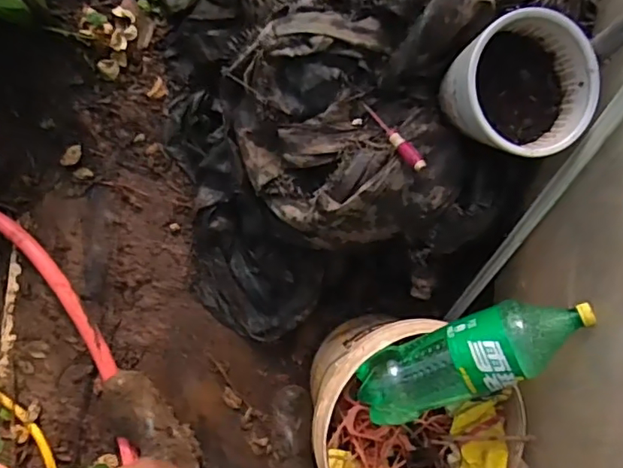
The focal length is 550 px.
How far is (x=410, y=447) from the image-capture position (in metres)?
0.828

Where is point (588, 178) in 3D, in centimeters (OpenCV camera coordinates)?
(38.8, -7.7, 75.2)

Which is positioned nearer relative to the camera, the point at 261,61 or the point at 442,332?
the point at 442,332

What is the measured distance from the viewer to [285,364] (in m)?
1.129

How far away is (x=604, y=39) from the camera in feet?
2.262

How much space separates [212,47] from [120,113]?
0.763 ft

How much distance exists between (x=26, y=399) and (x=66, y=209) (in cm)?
35.7

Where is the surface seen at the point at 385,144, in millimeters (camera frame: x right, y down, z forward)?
(111, -133, 823)

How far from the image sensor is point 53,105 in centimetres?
106.0

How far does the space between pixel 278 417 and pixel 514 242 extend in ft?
1.860

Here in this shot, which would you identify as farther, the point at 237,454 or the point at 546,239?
the point at 237,454

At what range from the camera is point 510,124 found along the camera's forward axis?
0.763 metres

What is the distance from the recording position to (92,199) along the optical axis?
1.082 m

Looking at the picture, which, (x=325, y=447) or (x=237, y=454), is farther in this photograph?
(x=237, y=454)

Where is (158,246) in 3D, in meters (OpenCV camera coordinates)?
(-0.300, 0.024, 1.106)

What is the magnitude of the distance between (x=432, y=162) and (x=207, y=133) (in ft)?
1.546

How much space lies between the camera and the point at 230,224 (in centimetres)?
108.5

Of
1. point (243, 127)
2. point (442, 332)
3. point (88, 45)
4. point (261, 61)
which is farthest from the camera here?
point (88, 45)

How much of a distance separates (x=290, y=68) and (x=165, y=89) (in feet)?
1.279

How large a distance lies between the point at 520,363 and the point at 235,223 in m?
0.606

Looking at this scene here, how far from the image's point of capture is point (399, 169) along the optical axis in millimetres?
799

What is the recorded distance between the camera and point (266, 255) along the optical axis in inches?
43.37

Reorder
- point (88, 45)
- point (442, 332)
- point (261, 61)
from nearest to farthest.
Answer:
point (442, 332)
point (261, 61)
point (88, 45)
